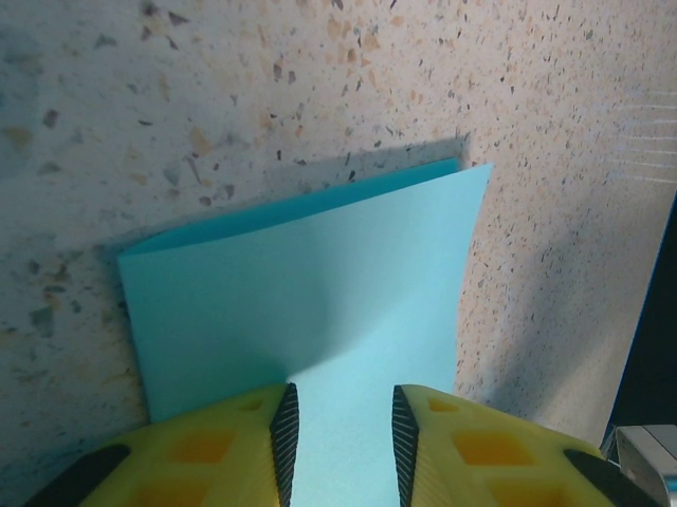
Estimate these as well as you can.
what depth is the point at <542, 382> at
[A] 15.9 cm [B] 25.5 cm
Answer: B
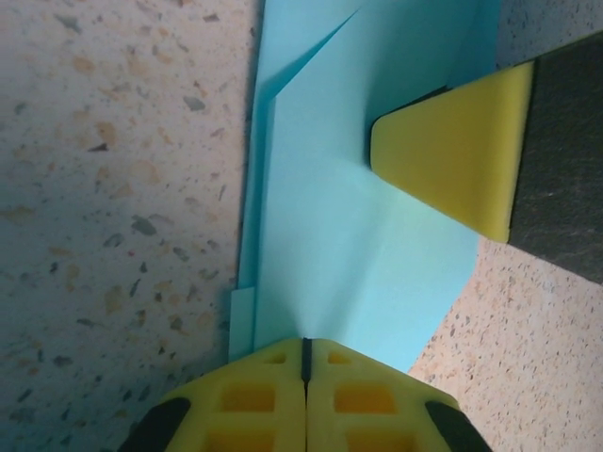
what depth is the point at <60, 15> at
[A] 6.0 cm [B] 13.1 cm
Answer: A
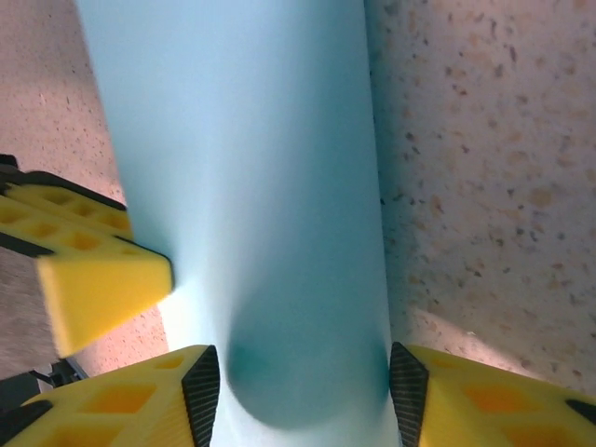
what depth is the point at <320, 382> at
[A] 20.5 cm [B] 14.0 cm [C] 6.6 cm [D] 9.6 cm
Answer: D
